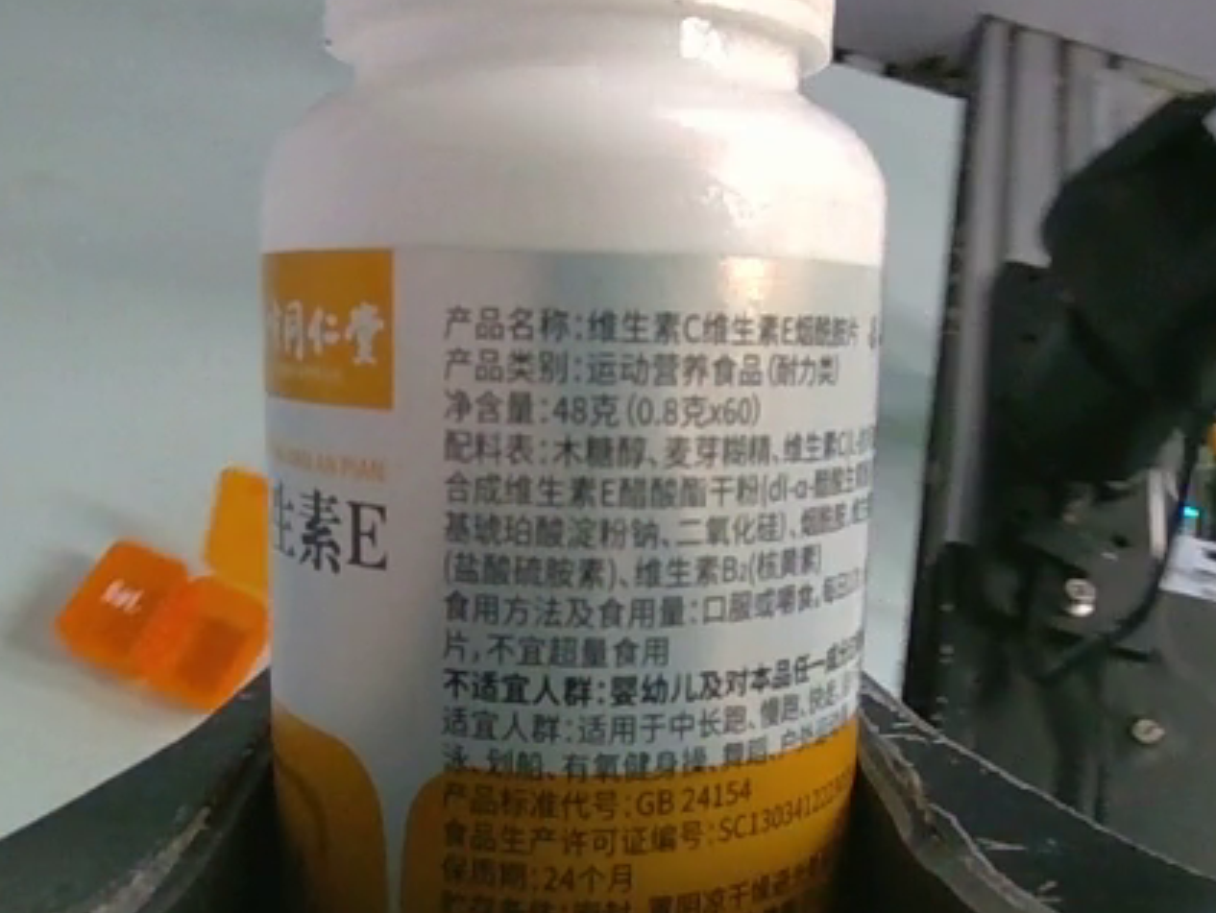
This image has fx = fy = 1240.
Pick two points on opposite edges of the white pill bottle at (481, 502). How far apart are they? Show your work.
Actual size: about 4.5 cm
Opposite edges: (272, 522), (868, 467)
Size in the image = sqrt((868 - 272)^2 + (522 - 467)^2) = 599 px
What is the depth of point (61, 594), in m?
0.416
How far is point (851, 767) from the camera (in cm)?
10.1
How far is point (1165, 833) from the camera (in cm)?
42.3
